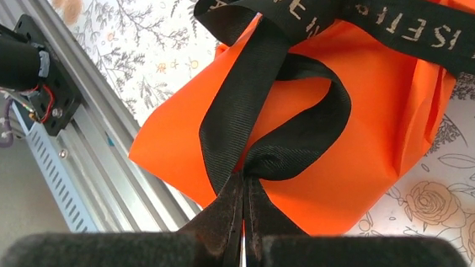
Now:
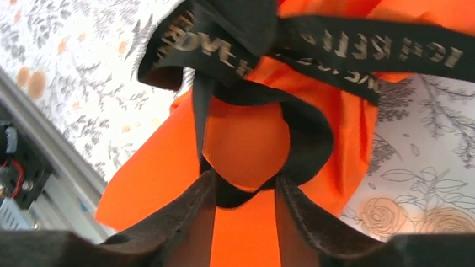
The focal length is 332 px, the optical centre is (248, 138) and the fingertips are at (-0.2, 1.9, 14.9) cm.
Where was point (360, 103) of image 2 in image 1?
[439, 73]
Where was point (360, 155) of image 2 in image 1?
[425, 132]
